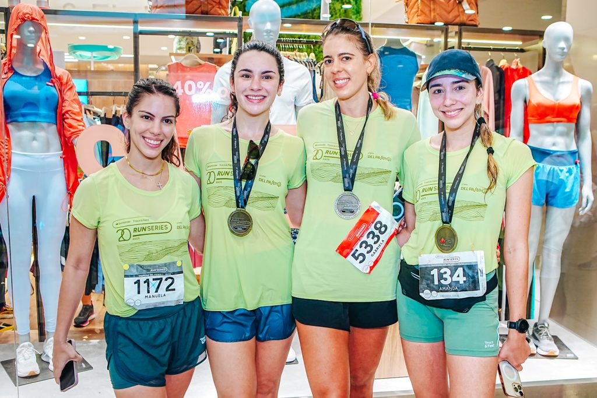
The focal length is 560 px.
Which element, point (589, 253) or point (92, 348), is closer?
point (92, 348)

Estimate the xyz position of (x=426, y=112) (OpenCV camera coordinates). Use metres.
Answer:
(0.75, -0.51, 3.30)

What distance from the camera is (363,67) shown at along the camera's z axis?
7.16 feet

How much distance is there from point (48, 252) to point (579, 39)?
3.30 m

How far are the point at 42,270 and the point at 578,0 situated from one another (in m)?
3.48

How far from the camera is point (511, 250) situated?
6.64 ft

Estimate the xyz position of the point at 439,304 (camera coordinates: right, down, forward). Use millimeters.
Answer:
(503, 377, 2014)

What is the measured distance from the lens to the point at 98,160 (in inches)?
105

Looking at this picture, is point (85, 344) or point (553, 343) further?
point (553, 343)

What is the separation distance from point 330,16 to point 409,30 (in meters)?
0.48

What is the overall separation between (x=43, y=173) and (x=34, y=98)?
356mm

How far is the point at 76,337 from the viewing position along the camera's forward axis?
269cm

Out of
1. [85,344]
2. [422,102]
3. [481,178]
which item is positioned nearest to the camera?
[481,178]

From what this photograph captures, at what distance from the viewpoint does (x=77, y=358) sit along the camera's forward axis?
2.08 m

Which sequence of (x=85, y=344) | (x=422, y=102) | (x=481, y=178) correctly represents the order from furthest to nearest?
(x=422, y=102) → (x=85, y=344) → (x=481, y=178)

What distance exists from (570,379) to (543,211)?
1025mm

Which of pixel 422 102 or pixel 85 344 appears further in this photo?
pixel 422 102

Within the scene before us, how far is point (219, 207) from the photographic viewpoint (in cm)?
210

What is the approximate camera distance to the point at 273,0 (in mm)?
3066

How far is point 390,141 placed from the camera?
2.21m

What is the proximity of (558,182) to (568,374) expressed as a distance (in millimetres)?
1175

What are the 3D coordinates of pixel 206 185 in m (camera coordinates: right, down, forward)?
(-0.35, -0.05, 2.13)

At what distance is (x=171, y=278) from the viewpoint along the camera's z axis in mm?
1976
